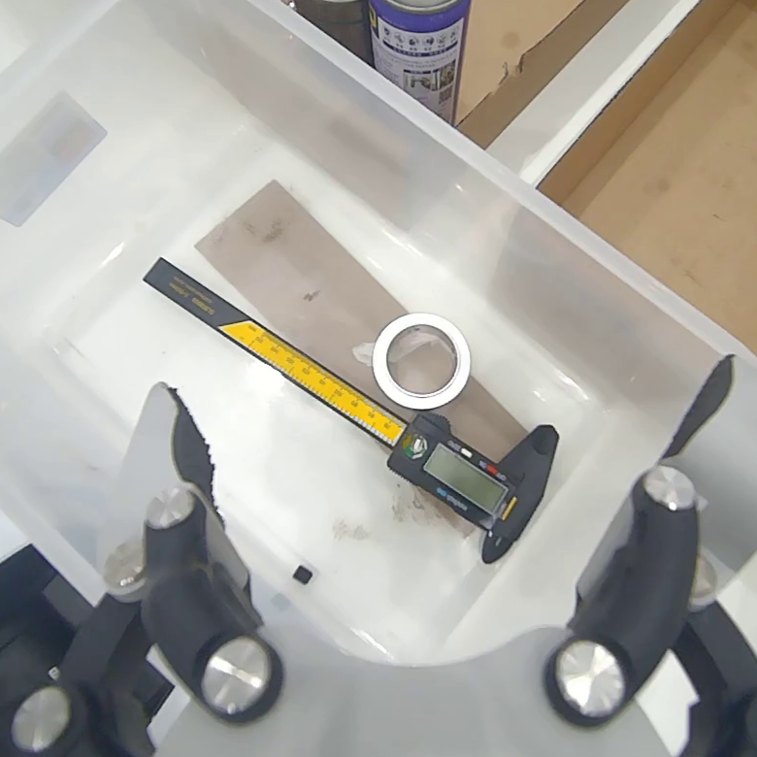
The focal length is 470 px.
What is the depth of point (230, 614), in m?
0.067
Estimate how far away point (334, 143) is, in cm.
22.8
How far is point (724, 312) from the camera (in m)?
0.261
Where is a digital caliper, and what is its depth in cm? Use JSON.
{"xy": [348, 396], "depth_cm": 23.4}
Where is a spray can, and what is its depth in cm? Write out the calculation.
Position in the image: (418, 28)
Edges: (366, 1), (470, 15)
Span in pixels = √((470 - 366)² + (15 - 1)²) = 105 px
Real span ≈ 4.4 cm
Depth = focal length × real span / span in pixels = 470 × 4.4 / 105 = 19.7 cm
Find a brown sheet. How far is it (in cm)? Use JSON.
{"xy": [290, 260], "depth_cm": 25.4}
